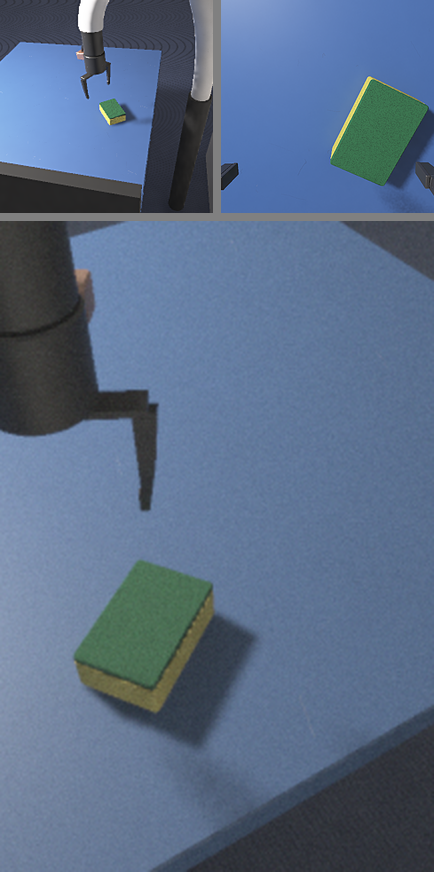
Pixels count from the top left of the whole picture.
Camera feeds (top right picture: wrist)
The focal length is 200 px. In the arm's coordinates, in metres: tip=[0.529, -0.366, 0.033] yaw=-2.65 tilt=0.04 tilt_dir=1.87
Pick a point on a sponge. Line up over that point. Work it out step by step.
Sponge: at (377, 131)
Spot straight below the gripper: (337, 108)
Gap right in the image ≈ 0.042 m
Gap up in the image ≈ -0.015 m
Image right, in the arm's axes = (cos(yaw), sin(yaw)) = (cos(-2.65), sin(-2.65)) = (-0.882, -0.472)
Image up, in the arm's axes = (-sin(yaw), cos(yaw)) = (0.472, -0.882)
Move = gap right · image right + gap up · image up = 0.042 · (-0.882, -0.472) + (-0.015) · (0.472, -0.882) = (-0.044, -0.007) m
New position = tip + move = (0.529, -0.366) + (-0.044, -0.007) = (0.485, -0.373) m
Distance to move = √((-0.044)² + (-0.007)²) = 0.045 m
Lined up to begin with (within 0.02 m)? 0.045 ≥ 0.02, so no
